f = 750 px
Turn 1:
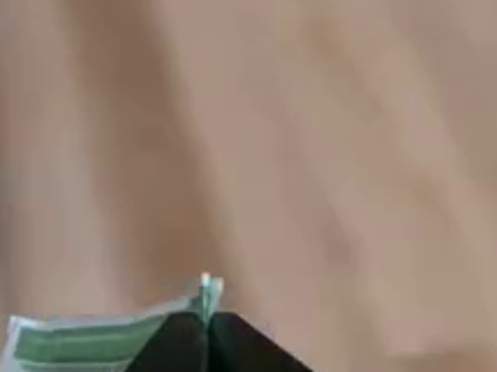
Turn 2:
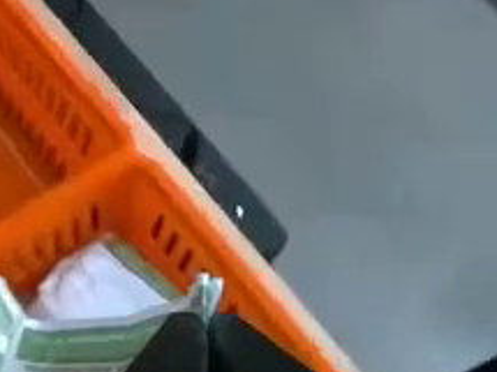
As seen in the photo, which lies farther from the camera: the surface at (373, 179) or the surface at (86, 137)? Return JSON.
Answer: {"result": "surface at (373, 179)"}
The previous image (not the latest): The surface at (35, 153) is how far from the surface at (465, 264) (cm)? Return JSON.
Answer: {"result_cm": 16}
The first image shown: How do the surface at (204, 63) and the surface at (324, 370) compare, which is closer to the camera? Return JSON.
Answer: {"result": "surface at (324, 370)"}
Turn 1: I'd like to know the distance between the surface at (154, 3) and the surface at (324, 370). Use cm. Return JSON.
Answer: {"result_cm": 17}
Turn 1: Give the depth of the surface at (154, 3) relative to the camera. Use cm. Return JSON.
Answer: {"result_cm": 32}
